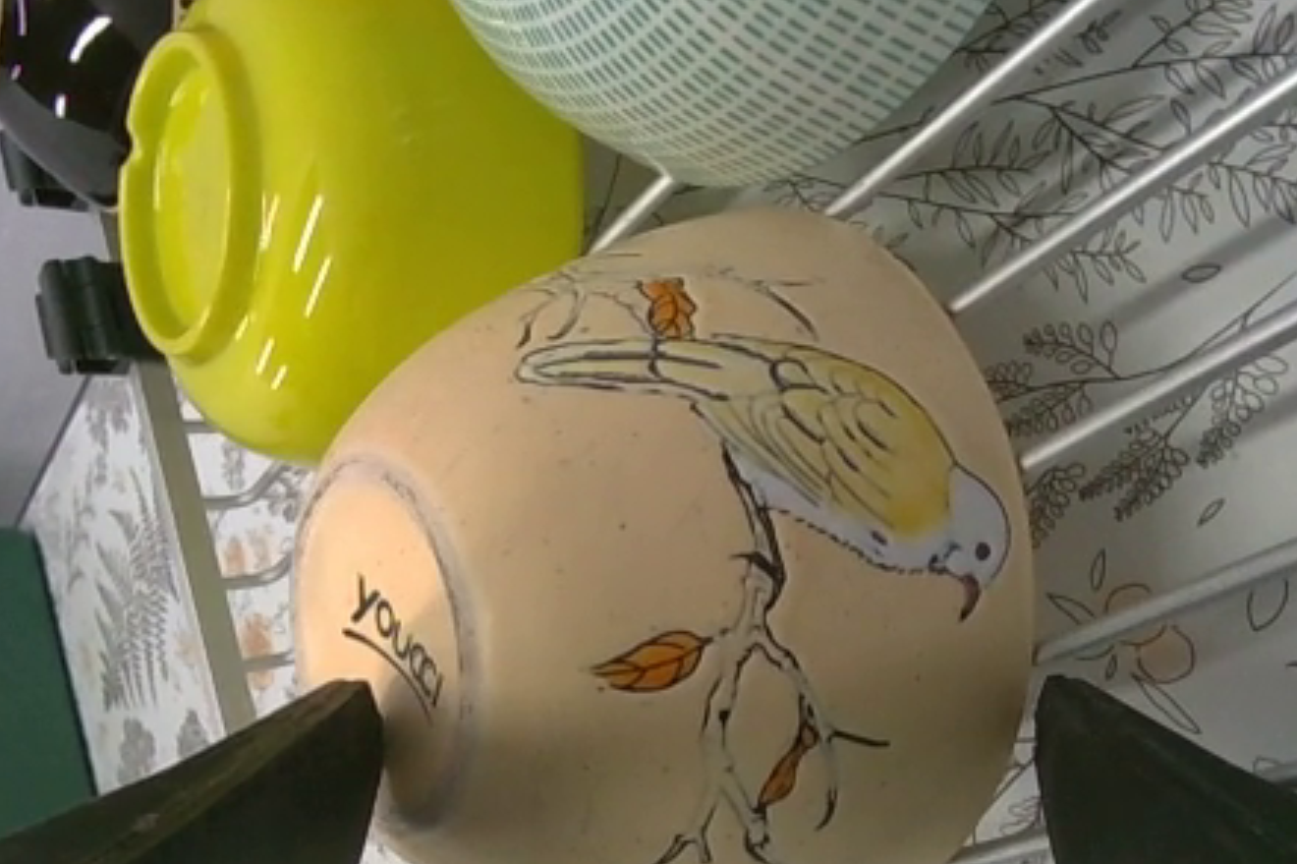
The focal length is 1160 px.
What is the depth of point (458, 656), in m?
0.133
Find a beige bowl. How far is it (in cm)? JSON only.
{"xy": [670, 555], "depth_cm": 13.2}
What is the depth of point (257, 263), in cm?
19.6
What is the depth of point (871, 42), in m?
0.143
